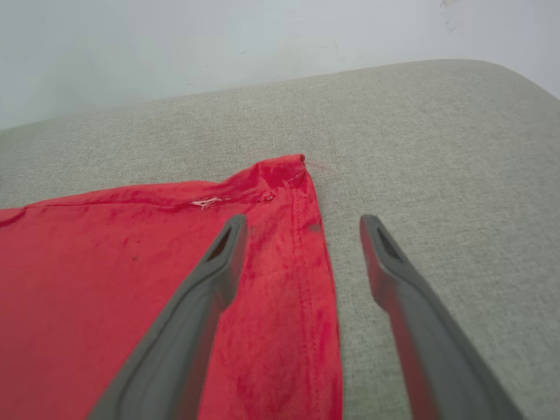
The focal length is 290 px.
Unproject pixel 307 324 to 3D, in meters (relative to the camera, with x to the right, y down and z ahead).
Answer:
(0.014, 0.056, 0.140)

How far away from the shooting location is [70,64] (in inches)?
19.51

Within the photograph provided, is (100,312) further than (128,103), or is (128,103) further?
(128,103)

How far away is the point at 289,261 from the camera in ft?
0.529

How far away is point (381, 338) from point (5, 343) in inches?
7.78

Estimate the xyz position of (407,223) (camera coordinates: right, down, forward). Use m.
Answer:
(0.079, 0.008, 0.171)

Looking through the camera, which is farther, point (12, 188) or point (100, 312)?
point (12, 188)

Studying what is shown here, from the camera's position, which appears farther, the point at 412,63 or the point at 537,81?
the point at 537,81

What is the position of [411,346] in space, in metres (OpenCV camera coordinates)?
(0.031, 0.032, 0.065)

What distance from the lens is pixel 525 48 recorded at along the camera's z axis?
50.0 cm

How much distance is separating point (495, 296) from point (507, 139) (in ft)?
0.476

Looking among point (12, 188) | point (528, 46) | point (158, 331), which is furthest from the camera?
point (528, 46)

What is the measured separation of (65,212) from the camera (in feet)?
0.711

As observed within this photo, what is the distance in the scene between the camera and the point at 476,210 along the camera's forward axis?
17.0 cm

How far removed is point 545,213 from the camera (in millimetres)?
163

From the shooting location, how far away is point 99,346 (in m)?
0.147

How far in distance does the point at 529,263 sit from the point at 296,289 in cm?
12.9

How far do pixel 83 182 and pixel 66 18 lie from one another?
0.381 metres

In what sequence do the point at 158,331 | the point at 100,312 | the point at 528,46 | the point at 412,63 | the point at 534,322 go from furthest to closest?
the point at 528,46, the point at 412,63, the point at 100,312, the point at 534,322, the point at 158,331

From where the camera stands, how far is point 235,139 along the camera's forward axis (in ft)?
0.845

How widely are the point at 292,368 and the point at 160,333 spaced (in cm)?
8.3

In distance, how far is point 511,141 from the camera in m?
0.209

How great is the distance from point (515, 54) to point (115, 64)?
74.7 cm
